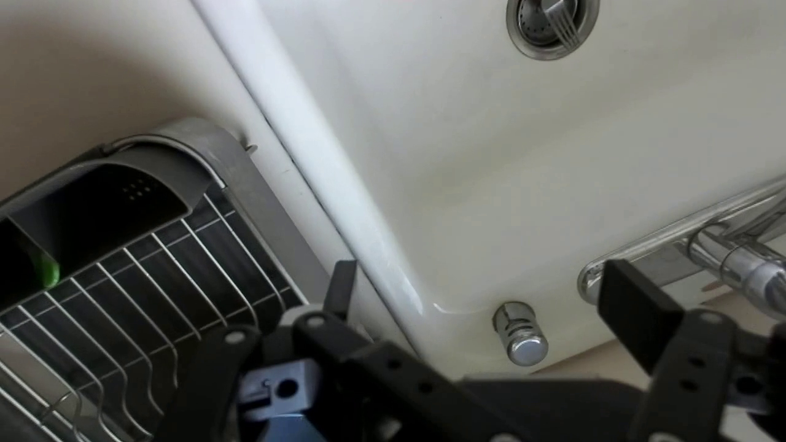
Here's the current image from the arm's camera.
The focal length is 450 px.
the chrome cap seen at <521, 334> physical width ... 4.0 cm
